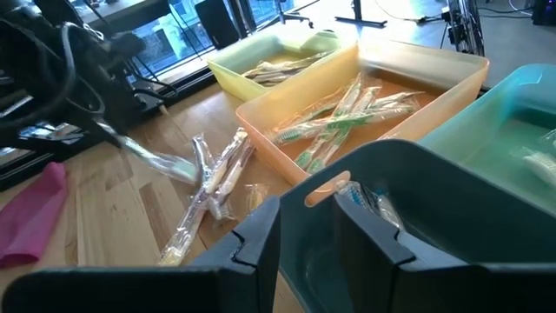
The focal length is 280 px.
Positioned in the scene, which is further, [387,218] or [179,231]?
[179,231]

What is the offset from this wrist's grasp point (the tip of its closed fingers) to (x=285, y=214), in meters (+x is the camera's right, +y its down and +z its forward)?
(-0.009, 0.025, 0.103)

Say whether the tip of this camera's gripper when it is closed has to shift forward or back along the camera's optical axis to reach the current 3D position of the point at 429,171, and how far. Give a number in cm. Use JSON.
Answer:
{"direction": "forward", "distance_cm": 10.8}

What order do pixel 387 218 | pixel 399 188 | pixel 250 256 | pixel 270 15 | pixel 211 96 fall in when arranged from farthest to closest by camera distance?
pixel 270 15, pixel 211 96, pixel 399 188, pixel 387 218, pixel 250 256

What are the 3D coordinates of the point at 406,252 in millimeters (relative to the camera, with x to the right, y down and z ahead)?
(27, 21, 62)

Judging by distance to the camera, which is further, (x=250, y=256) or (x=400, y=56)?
(x=400, y=56)

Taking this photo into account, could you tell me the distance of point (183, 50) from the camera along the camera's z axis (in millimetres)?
3358

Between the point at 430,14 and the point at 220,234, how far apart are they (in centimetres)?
323.7

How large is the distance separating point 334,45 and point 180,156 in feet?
1.09

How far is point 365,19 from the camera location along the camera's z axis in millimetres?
3073

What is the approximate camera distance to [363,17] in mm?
3129

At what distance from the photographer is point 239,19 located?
3.00m

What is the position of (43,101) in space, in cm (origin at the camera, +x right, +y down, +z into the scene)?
(-23.1, -5.2, 26.7)

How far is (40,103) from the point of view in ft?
0.88

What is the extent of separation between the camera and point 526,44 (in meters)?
1.96

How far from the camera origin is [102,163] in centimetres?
48.6

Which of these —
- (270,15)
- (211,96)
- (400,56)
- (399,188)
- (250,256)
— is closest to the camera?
(250,256)

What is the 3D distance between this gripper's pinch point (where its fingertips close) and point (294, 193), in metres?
0.10

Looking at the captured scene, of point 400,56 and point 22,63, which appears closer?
point 22,63

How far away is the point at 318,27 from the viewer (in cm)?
328.6

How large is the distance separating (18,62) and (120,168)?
237mm

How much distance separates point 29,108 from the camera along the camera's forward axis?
0.894 feet

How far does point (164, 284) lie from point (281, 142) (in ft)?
1.06

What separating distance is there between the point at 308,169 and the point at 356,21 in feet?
10.84

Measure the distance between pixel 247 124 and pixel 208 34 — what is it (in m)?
3.17

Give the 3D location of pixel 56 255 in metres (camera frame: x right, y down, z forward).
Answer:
(-0.279, 0.122, 0.343)

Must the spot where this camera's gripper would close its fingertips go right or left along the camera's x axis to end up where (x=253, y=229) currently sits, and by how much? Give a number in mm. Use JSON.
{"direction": "left", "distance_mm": 19}
